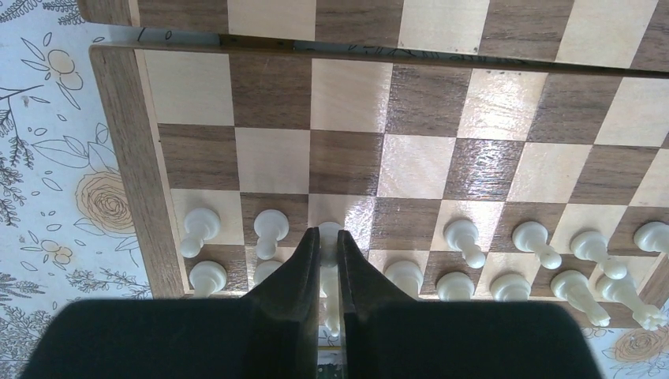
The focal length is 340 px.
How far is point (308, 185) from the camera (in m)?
0.151
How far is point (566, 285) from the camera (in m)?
0.178
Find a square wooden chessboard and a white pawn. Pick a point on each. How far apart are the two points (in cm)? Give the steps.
Square wooden chessboard: at (389, 148), depth ≈ 14.4 cm
White pawn: at (530, 233), depth ≈ 16.2 cm
Offset in the image plane ≈ 8.1 cm
Depth offset = 16.2 - 14.4 = 1.8 cm
Distance = sqrt(offset in the image plane^2 + depth offset^2) = sqrt(8.1^2 + 1.8^2) = 8.3 cm
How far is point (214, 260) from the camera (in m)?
0.169
